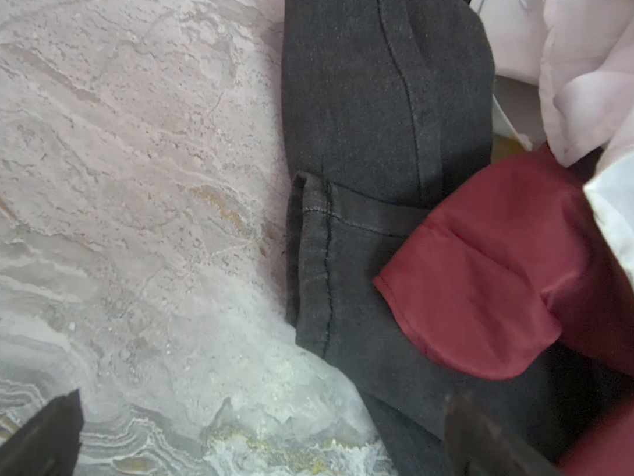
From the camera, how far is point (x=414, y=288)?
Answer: It's 0.188m away.
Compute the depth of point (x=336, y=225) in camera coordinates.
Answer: 0.185m from the camera.
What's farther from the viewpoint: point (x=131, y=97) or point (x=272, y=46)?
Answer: Point (x=272, y=46) is further away.
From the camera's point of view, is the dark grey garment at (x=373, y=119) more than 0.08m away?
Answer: Yes
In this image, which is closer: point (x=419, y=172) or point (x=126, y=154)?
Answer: Point (x=126, y=154), by the look of it.
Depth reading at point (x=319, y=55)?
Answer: It's roughly 0.190m from the lens.
